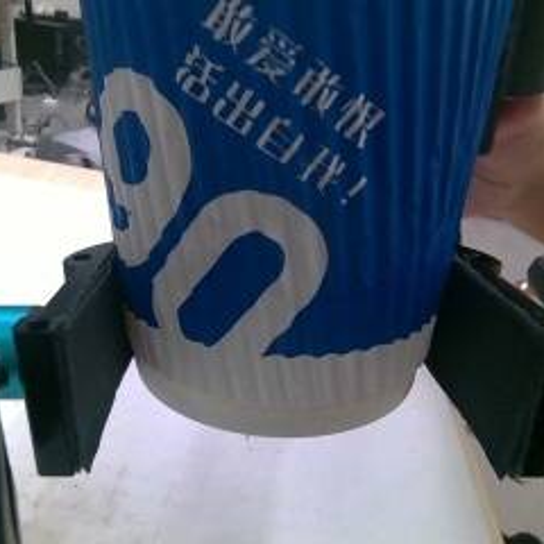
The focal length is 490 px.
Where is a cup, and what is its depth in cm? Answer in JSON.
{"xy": [293, 109], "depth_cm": 6.5}
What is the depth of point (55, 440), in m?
0.078
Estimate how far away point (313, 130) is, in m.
0.066
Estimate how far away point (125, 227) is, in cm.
8.3
